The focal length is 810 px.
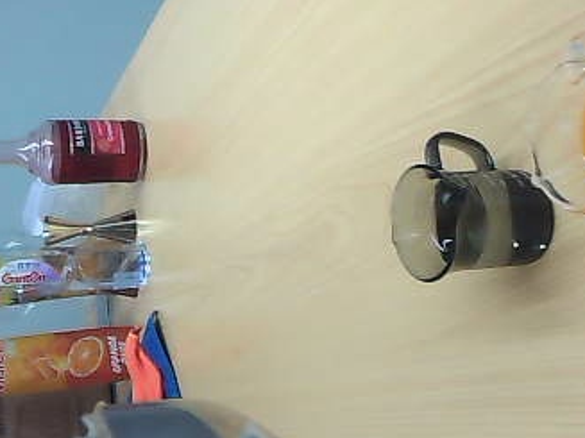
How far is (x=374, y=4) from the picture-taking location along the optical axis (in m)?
0.560

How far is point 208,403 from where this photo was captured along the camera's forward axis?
925 mm

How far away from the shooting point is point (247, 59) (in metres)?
0.778

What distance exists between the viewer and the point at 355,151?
598 mm

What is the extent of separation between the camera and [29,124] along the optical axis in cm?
235.5

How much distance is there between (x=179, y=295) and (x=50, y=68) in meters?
1.633

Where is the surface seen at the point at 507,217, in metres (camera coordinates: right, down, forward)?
(0.105, -0.001, 0.409)

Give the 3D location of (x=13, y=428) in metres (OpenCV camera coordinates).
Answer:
(-0.429, 0.320, 1.271)

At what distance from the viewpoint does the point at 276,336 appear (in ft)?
2.452

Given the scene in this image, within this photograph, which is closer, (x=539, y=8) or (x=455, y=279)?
(x=539, y=8)

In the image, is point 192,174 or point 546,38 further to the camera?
point 192,174

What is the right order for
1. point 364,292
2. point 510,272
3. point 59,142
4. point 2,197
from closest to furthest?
point 510,272
point 364,292
point 59,142
point 2,197

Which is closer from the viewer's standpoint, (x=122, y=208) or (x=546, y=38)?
(x=546, y=38)

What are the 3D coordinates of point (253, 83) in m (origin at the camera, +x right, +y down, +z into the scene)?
(-0.037, -0.130, 0.767)

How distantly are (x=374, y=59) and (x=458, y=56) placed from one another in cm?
9.5

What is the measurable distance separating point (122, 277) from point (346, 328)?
2.027ft

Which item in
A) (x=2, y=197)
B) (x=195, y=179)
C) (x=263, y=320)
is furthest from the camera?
(x=2, y=197)

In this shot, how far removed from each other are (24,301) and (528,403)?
0.867m

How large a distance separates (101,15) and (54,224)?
1548 mm

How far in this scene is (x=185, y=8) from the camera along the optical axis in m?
0.948

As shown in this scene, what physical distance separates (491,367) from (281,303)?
284mm

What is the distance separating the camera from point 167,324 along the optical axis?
106.3 centimetres

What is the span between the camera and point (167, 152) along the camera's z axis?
1.033 m
